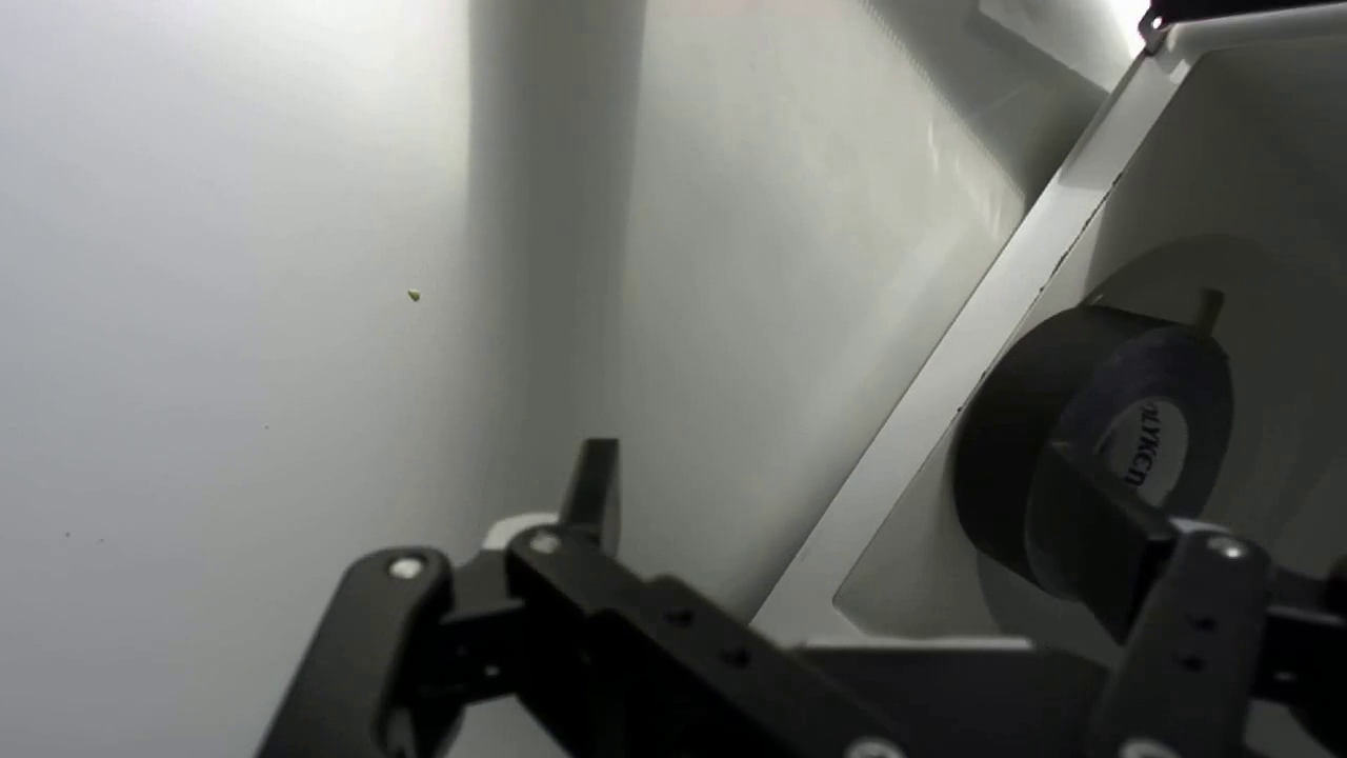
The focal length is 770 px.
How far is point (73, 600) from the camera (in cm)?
31.1
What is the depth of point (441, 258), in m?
0.33
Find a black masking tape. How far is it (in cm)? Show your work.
Location: (1110, 382)
Edge pixels: (956, 502), (1227, 362)
Apparent size = sqrt((1227 - 956)^2 + (502 - 362)^2) = 305 px
Physical size ≈ 15.4 cm
Depth = focal length * physical size / apparent size = 770 * 15.4 / 305 = 38.9 cm
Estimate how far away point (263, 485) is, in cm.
32.6
